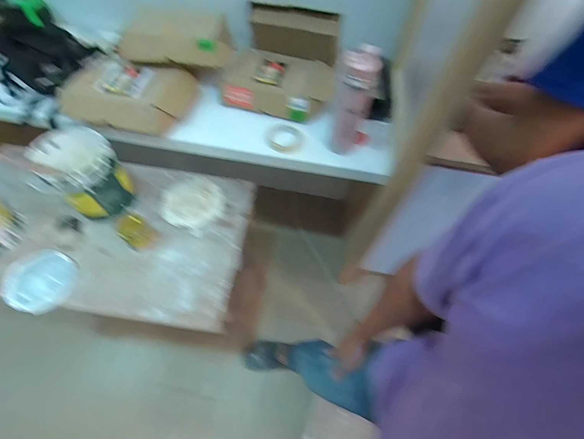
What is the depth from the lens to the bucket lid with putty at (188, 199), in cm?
88.2
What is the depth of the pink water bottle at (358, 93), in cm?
73.0
